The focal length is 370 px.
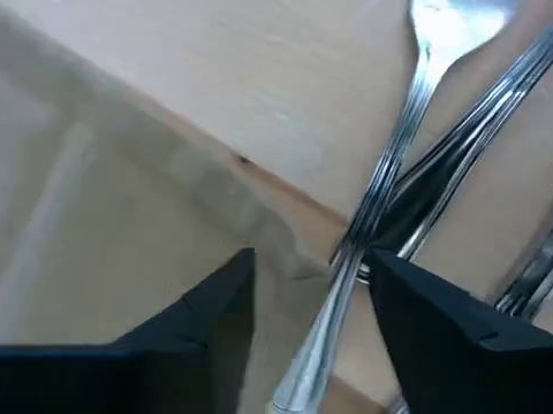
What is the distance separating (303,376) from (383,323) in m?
0.043

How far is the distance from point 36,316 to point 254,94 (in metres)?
0.122

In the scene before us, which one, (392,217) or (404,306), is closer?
(404,306)

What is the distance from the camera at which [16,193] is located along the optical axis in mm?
144

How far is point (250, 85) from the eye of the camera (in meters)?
0.116

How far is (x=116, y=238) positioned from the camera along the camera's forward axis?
136 mm

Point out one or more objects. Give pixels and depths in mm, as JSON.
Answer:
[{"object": "silverware", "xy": [444, 161], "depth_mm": 106}]

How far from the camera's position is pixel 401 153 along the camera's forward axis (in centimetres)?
10.8

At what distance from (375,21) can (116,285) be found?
123 mm

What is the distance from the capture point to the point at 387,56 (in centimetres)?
10.6

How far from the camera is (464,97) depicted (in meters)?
0.102

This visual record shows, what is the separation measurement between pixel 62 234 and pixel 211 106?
7.5 centimetres

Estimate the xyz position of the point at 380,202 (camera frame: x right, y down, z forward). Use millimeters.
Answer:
(31, -1, 112)

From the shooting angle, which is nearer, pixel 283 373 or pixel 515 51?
pixel 515 51

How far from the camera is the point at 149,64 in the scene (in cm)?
12.4

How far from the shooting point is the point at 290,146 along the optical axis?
0.116 m

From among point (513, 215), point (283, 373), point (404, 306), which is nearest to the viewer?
point (404, 306)

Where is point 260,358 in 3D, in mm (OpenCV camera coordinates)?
(-5, 51, 127)
